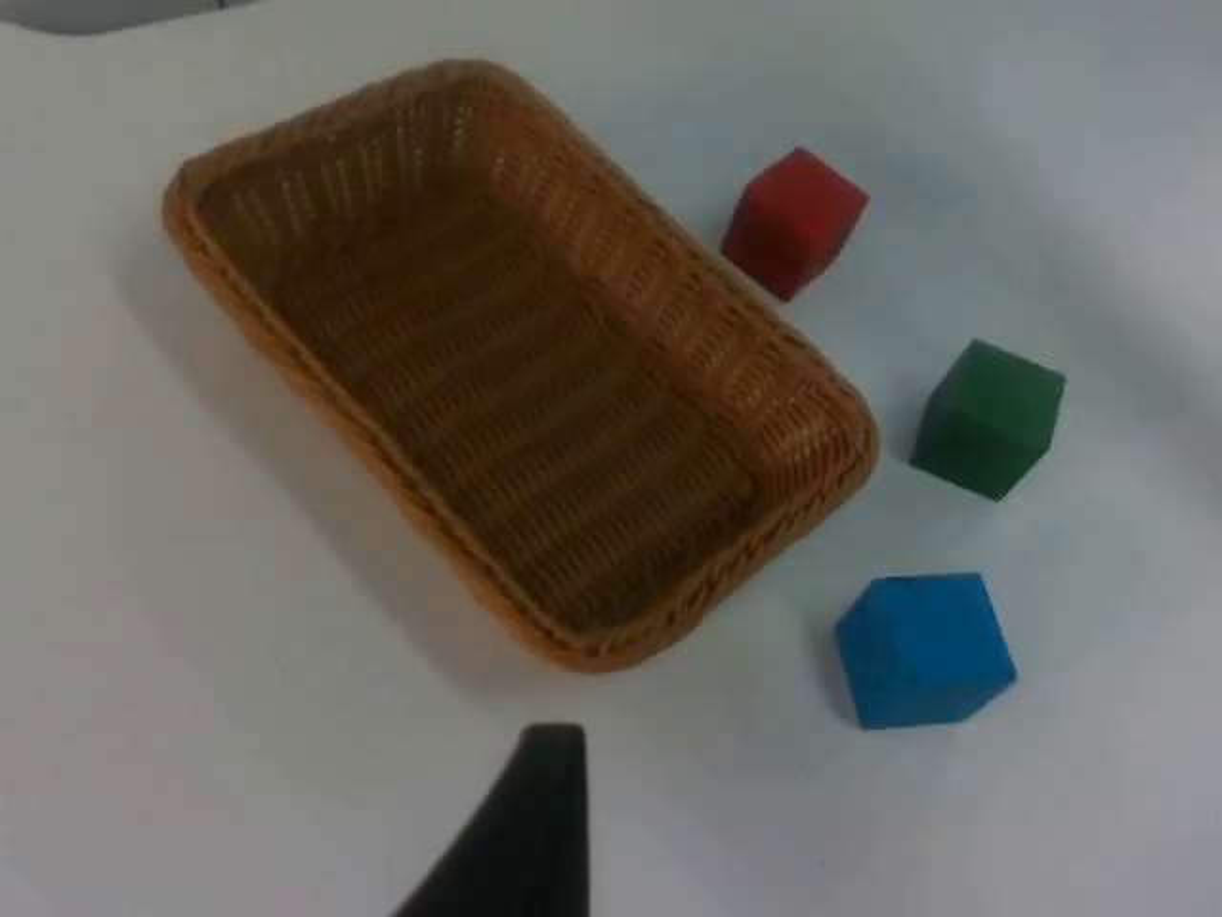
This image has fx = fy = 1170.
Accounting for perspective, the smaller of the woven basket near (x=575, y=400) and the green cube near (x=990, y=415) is the green cube.
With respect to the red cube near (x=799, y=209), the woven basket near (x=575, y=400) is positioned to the left in the frame.
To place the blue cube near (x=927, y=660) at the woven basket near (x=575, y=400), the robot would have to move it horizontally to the left in the image.
